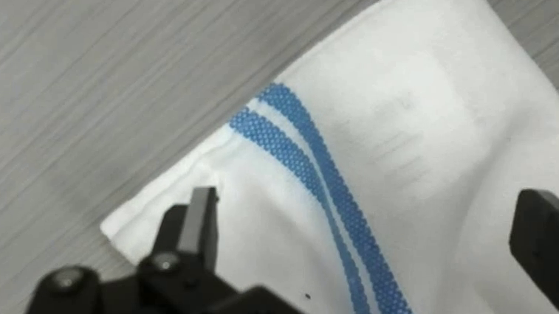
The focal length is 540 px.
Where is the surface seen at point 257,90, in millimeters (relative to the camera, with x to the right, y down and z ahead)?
(-9, -26, 207)

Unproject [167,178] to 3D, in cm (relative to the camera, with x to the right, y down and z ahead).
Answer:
(-4.3, 0.8, 20.8)

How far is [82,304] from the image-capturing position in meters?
0.099

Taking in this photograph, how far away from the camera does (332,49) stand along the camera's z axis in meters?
0.189

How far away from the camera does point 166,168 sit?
218 mm

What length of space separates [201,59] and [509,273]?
0.450 ft

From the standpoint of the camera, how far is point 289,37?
0.656 ft

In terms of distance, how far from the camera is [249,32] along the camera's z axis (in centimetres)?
20.0

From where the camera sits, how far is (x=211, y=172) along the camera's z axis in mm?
204

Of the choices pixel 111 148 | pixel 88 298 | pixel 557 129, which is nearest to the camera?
pixel 88 298

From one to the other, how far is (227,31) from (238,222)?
73mm

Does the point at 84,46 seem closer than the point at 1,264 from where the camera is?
Yes

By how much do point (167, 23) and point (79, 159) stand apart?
0.219 ft

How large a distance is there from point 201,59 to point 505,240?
130mm

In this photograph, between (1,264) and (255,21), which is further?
(1,264)

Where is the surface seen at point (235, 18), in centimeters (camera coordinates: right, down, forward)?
(-1.6, -5.2, 19.9)

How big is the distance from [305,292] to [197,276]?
0.107 meters

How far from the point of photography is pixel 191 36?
202 millimetres

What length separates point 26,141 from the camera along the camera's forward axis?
21.7 centimetres

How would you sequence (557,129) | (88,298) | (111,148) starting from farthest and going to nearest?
(111,148), (557,129), (88,298)

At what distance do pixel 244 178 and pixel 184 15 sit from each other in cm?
6.5

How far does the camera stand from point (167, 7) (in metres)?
0.199
